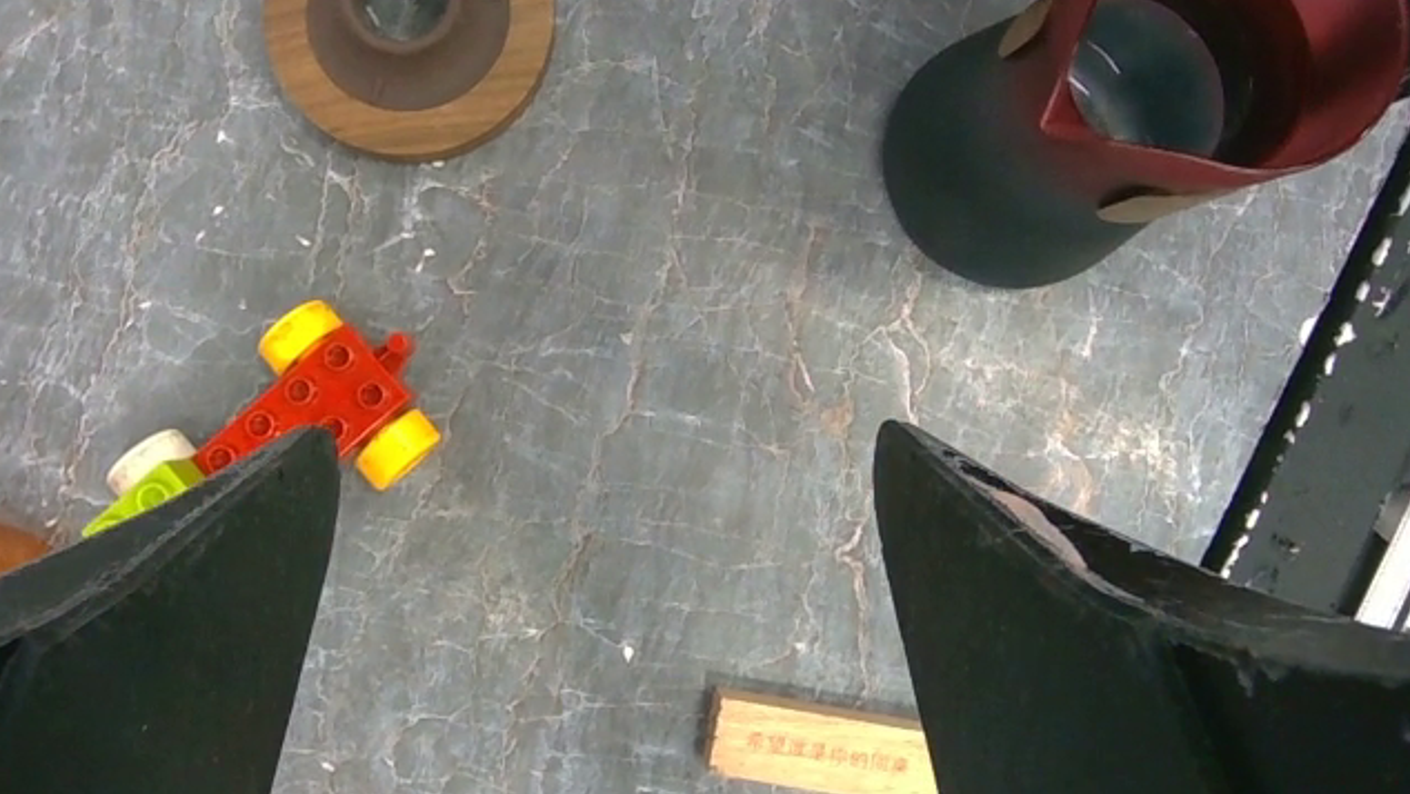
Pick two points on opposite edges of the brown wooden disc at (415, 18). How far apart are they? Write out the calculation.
True size ≈ 9.9 cm
Edge pixels: (263, 18), (552, 18)
Size in pixels = 552 - 263 = 289 px
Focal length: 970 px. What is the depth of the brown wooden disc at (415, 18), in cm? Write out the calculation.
Distance from the camera = focal length * true size / size in pixels = 970 * 9.9 / 289 = 33.2 cm
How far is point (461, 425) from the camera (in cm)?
32.9
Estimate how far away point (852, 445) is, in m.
0.33
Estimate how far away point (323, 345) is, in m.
0.30
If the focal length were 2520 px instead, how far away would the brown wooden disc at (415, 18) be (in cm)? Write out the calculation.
Distance from the camera = focal length * true size / size in pixels = 2520 * 9.9 / 289 = 86.3 cm
